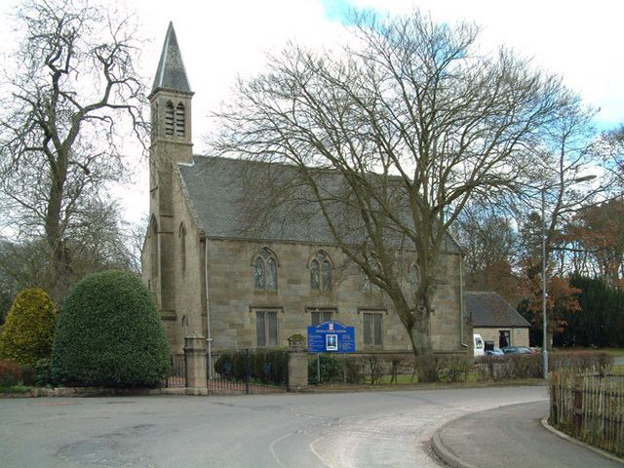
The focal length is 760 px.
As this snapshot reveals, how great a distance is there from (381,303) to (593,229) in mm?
17175

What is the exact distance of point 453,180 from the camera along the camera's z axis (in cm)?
3023

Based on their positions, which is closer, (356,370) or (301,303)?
(356,370)

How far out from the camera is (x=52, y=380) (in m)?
24.0

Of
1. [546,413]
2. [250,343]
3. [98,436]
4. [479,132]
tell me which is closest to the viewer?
[98,436]

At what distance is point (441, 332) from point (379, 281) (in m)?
14.7

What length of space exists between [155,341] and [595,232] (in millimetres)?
34896

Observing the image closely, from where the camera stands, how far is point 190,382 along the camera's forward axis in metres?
25.5

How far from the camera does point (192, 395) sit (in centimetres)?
2511

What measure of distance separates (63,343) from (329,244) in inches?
832

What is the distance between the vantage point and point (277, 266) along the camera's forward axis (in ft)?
136

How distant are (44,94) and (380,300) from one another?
2337 cm

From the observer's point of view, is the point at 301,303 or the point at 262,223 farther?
the point at 301,303

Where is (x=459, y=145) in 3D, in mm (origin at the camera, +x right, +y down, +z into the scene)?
(5706, -3408, 29250)

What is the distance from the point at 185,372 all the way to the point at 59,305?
20.3 feet

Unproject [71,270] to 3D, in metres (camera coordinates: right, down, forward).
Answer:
(-10.99, 1.67, 34.62)

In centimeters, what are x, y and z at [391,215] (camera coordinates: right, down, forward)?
(312, -71, 2973)

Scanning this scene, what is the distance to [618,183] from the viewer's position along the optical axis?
44.0 metres

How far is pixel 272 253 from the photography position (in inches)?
1629

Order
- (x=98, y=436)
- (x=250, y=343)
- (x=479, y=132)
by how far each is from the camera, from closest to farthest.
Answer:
(x=98, y=436), (x=479, y=132), (x=250, y=343)

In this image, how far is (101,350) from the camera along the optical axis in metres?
23.5

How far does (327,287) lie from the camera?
4266 centimetres

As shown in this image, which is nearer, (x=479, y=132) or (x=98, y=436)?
(x=98, y=436)
